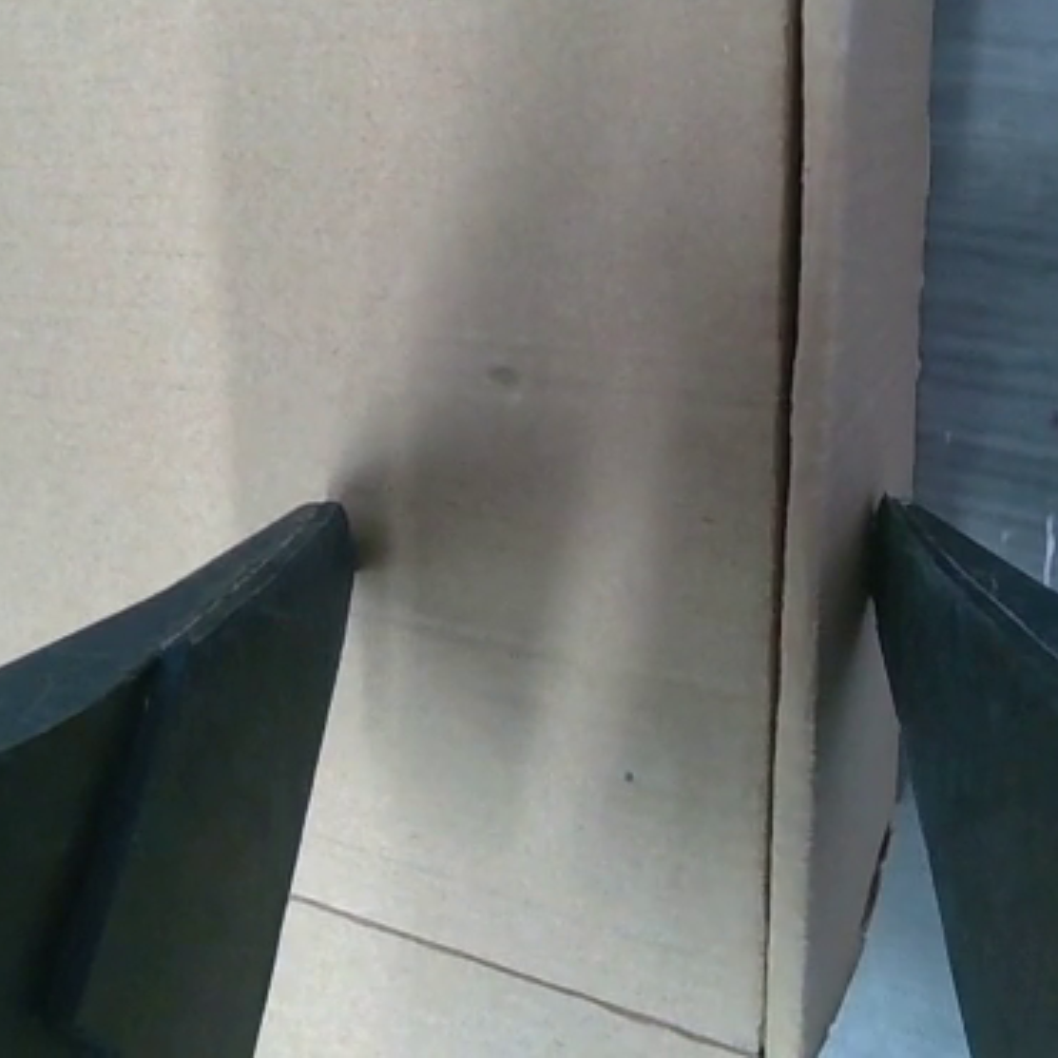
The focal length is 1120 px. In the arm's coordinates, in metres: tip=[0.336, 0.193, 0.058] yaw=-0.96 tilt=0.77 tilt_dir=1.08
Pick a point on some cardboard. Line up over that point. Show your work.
Cardboard: at (269, 101)
Going straight down, the gripper lands at: (601, 520)
Error right in the picture ≈ -0.040 m
Error up in the picture ≈ 0.054 m
Picture right, in the arm's axes = (cos(yaw), sin(yaw)) = (cos(-0.96), sin(-0.96)) = (0.574, -0.819)
Picture up, in the arm's axes = (-sin(yaw), cos(yaw)) = (0.819, 0.574)
Move = error right · picture right + error up · picture up = -0.040 · (0.574, -0.819) + 0.054 · (0.819, 0.574) = (0.021, 0.064) m
Target = tip + move = (0.336, 0.193) + (0.021, 0.064) = (0.357, 0.257) m
Distance to move = √(0.021² + 0.064²) = 0.067 m
Already lined up (within 0.02 m)? 0.067 ≥ 0.02, so no
